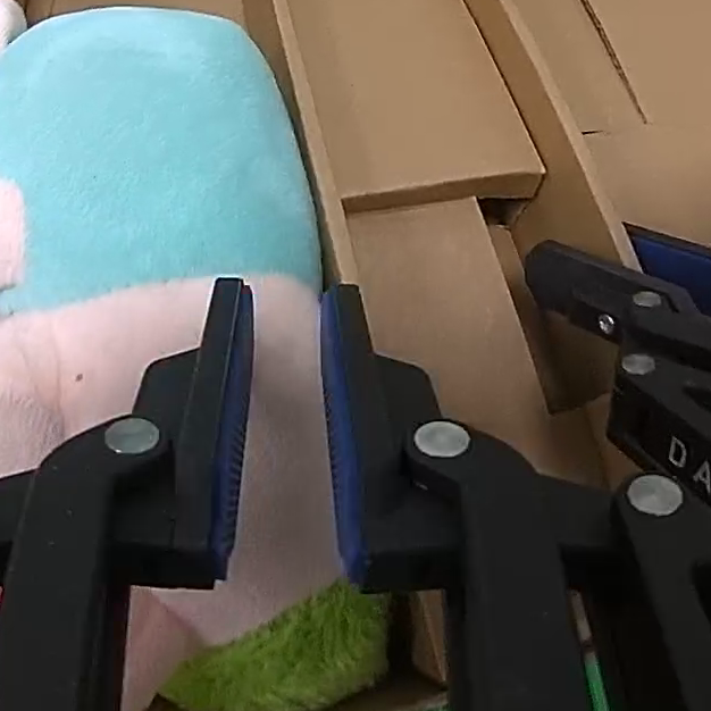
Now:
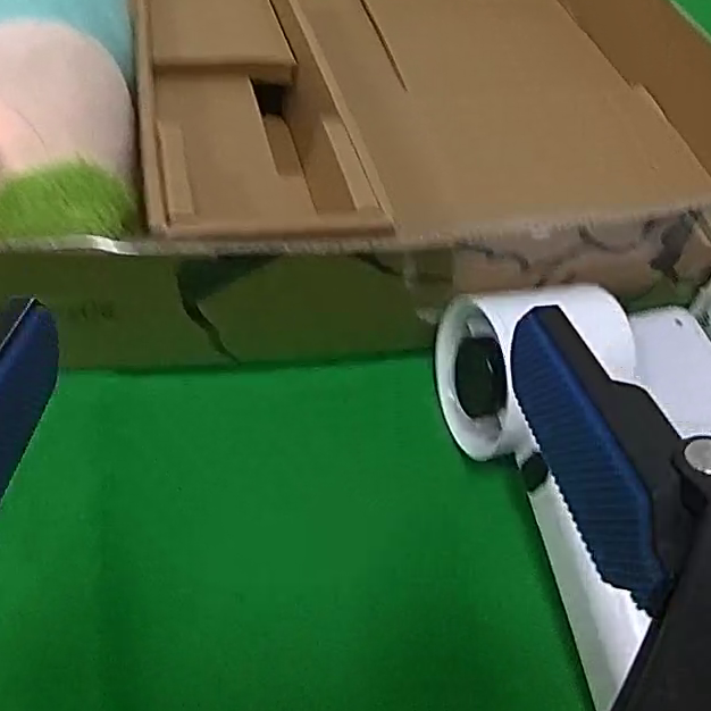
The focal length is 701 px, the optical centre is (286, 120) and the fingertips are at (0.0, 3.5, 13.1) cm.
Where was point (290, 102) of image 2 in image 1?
[522, 212]
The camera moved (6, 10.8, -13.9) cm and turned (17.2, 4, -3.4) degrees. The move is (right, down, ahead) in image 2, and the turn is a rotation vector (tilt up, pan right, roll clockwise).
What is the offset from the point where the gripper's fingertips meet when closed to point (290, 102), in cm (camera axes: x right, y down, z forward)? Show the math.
Match in image 1: (522, 212)
Lens distortion: small
Without the rotation = (522, 212) rotated by (-17.2, -4, 3.4) degrees = (475, 451)
Parallax in y = 451 - 102 = 349 px
Pixels from centre = 451 - 120 = 331 px
Depth = (focal length · move down - pixels from centre · move ahead) / parallax = (701 · 10.8 - 331 · (-13.9)) / 349 = (7570.8 - (-4600.9)) / 349 = 12171.7 / 349 = 34.9 cm
Right of the camera = (x - centre x) · depth / focal length = (290 - 286) · 34.9 / 701 = 0.2 cm
Down from the camera = (y - centre y) · depth / focal length = (102 - 120) · 34.9 / 701 = -0.9 cm
From the fingertips = (right, down, depth) - fingertips = (0.2, -0.9, 34.9) - (0.0, 3.5, 13.1) = (0.2, -4.4, 21.8) cm
Between the fingers? no
